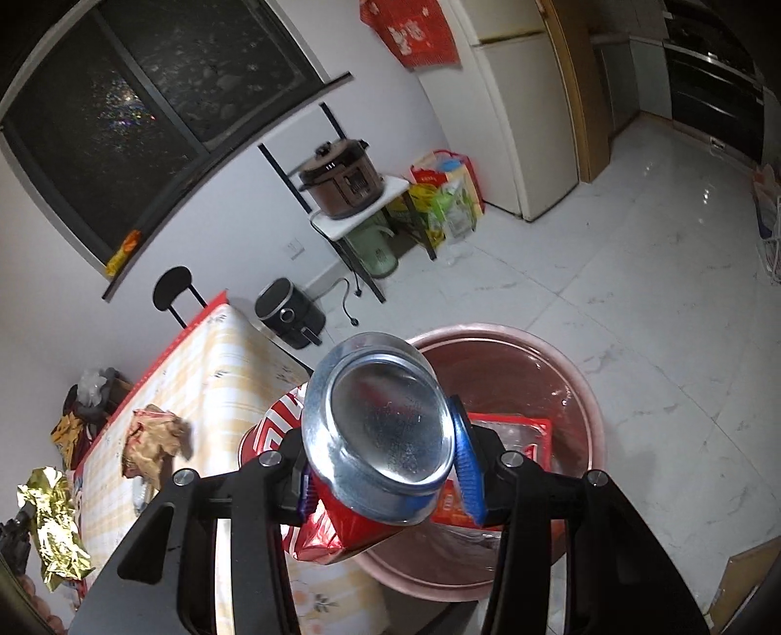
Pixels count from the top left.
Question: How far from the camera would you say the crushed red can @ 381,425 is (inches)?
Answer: The camera is 3.5 in from the crushed red can @ 381,425.

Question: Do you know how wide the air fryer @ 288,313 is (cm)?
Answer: The air fryer @ 288,313: about 23.7 cm.

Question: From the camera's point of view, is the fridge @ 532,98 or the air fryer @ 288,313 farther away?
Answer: the air fryer

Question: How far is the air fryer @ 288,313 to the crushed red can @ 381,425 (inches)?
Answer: Straight line: 51.3 in.

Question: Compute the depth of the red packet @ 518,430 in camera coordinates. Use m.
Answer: 0.316 m from the camera.

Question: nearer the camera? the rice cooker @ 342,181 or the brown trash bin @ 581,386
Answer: The brown trash bin is in front.

